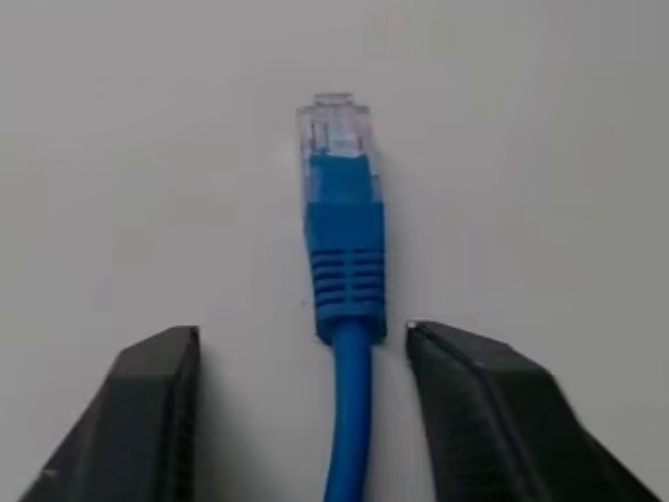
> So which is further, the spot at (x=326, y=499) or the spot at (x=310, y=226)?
the spot at (x=310, y=226)
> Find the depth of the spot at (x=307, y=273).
4.6 in
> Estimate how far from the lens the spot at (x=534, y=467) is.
2.6 in
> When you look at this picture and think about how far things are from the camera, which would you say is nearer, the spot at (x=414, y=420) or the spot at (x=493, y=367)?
the spot at (x=493, y=367)
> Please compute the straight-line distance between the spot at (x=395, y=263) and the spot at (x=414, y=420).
1.0 in
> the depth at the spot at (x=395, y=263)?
4.7 in
